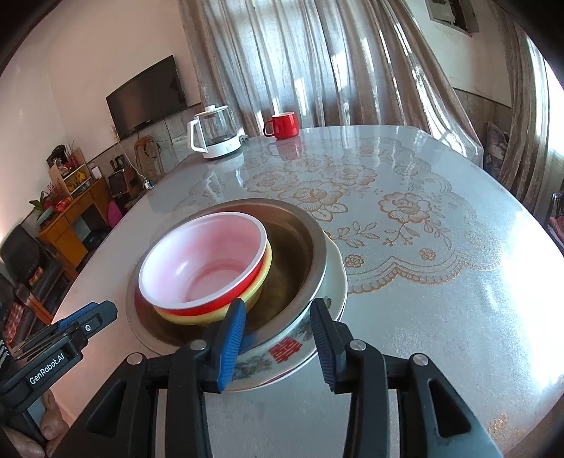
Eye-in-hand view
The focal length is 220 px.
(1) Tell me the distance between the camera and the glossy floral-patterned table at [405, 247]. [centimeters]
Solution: 22.5 centimetres
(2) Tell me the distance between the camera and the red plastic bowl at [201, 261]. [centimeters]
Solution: 20.8 centimetres
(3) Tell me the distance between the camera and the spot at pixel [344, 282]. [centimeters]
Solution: 14.3 centimetres
